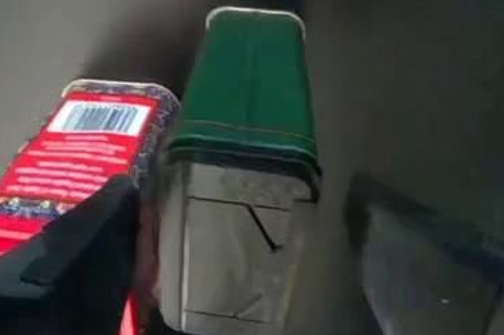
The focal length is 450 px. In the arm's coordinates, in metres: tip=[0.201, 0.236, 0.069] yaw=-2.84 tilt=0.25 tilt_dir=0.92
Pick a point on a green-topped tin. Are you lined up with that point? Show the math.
Green-topped tin: at (245, 171)
Spot straight below the gripper: (240, 197)
Gap right in the image: about 0.002 m
Gap up in the image: about 0.018 m
Image right, in the arm's axes = (cos(yaw), sin(yaw)) = (cos(-2.84), sin(-2.84)) = (-0.955, -0.297)
Image up, in the arm's axes = (-sin(yaw), cos(yaw)) = (0.297, -0.955)
Move = gap right * image right + gap up * image up = 0.002 * (-0.955, -0.297) + 0.018 * (0.297, -0.955) = (0.003, -0.018) m
Target = tip + move = (0.201, 0.236) + (0.003, -0.018) = (0.204, 0.218) m
Length of the move = sqrt(0.003^2 + (-0.018)^2) = 0.018 m
Lined up (within 0.02 m)? 0.018 < 0.02, so yes
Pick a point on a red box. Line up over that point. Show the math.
Red box: at (78, 149)
Spot straight below the gripper: (240, 197)
Gap right in the image: about -0.055 m
Gap up in the image: about -0.007 m, after correcting for the viewing angle (in raw pixels, the point is above the landing spot)
Image right, in the arm's axes = (cos(yaw), sin(yaw)) = (cos(-2.84), sin(-2.84)) = (-0.955, -0.297)
Image up, in the arm's axes = (-sin(yaw), cos(yaw)) = (0.297, -0.955)
Move = gap right * image right + gap up * image up = -0.055 * (-0.955, -0.297) + (-0.007) * (0.297, -0.955) = (0.050, 0.023) m
Target = tip + move = (0.201, 0.236) + (0.050, 0.023) = (0.251, 0.259) m
Length of the move = sqrt(0.050^2 + 0.023^2) = 0.055 m
Lined up to begin with (within 0.02 m)? 0.055 >= 0.02, so no
